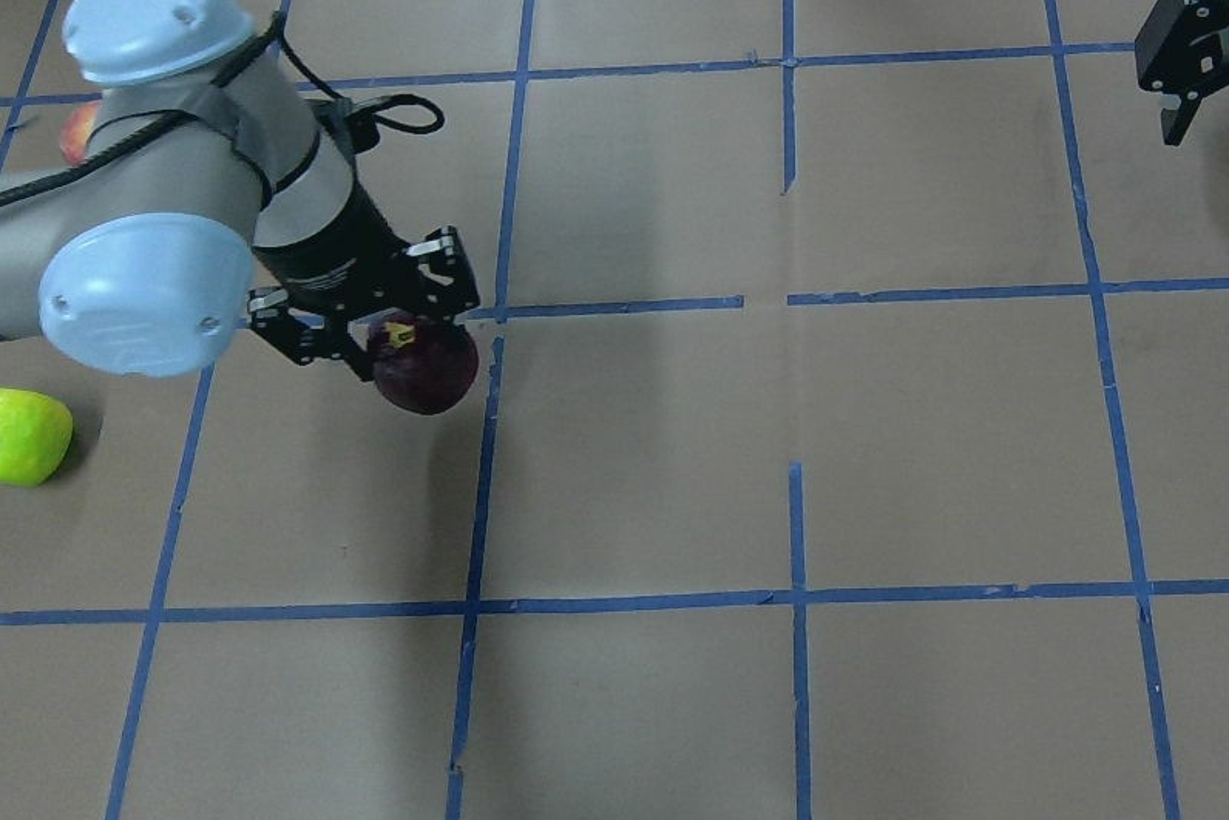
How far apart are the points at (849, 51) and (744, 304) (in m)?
0.27
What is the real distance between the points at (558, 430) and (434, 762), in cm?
25.0
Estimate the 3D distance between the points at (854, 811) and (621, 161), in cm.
55.3
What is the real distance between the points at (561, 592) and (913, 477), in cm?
27.6
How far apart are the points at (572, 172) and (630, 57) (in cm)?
12.9
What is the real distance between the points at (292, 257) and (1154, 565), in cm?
61.4
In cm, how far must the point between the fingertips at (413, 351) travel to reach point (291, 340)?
9.0
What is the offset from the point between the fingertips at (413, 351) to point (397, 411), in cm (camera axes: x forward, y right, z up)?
8.8, -4.1, -5.1
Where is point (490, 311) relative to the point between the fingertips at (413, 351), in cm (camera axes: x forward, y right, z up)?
12.2, 2.4, 3.0
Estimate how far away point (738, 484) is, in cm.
82.3
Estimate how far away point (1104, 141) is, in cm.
93.4
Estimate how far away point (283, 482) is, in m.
0.84
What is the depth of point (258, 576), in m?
0.81
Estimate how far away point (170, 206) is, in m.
0.46
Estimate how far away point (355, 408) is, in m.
0.87
